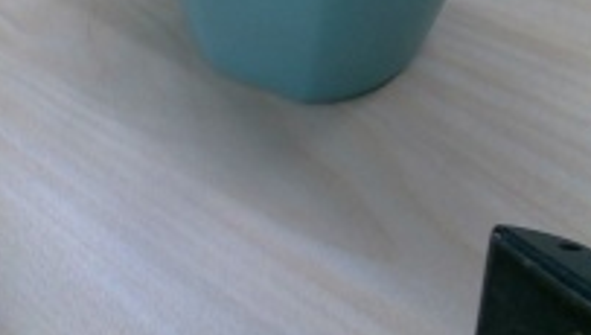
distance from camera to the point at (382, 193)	16.7 centimeters
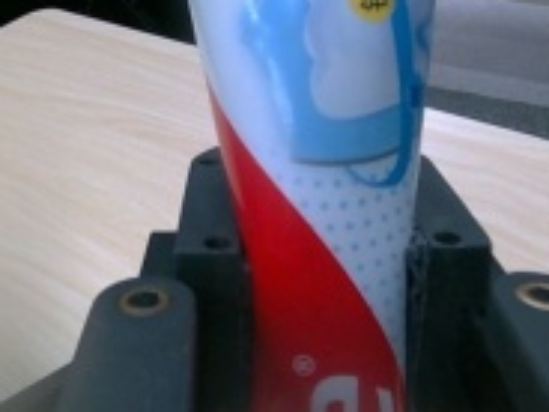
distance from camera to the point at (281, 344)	8.2 centimeters
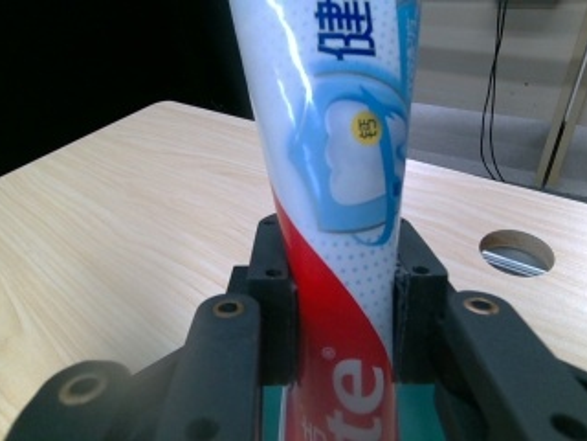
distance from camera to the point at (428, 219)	33.3 centimeters
